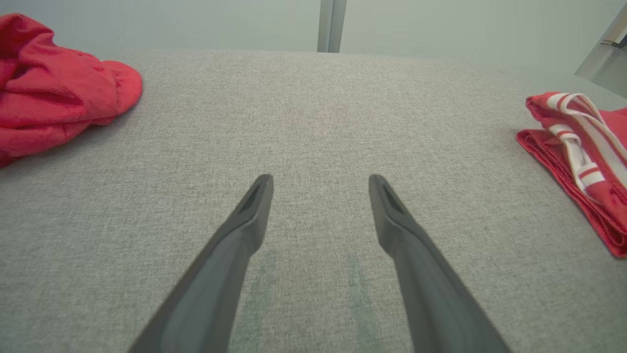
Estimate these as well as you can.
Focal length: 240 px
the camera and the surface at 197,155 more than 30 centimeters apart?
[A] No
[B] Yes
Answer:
A
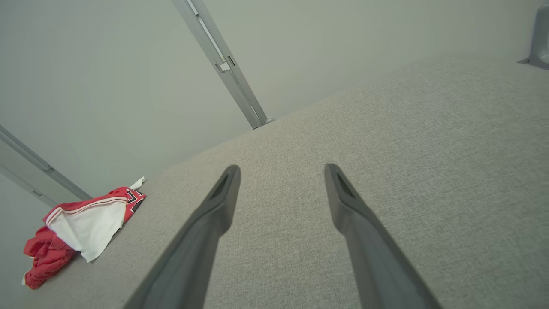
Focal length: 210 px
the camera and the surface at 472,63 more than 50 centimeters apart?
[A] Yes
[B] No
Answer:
B
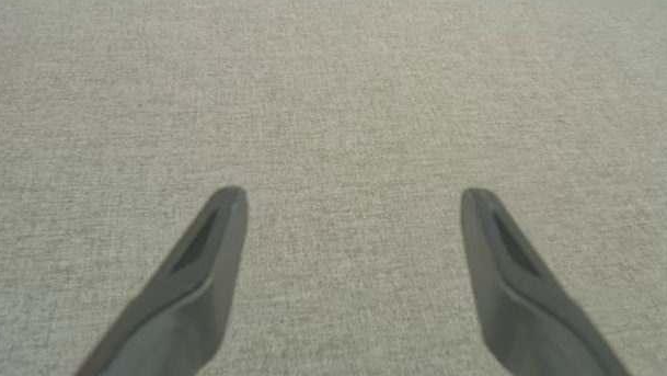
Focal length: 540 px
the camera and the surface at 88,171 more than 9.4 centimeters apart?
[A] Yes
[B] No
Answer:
A
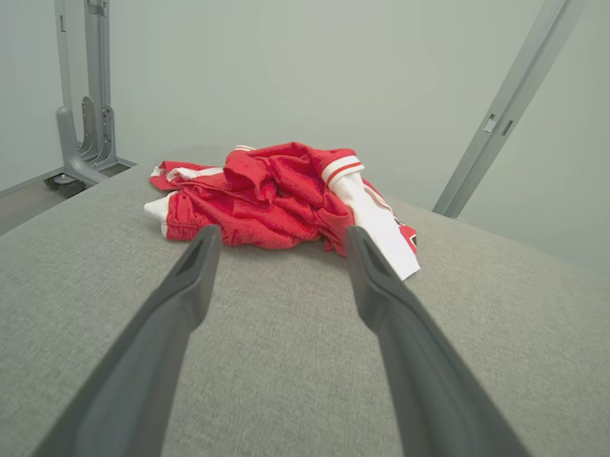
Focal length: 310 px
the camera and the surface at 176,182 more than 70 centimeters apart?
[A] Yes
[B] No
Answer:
B
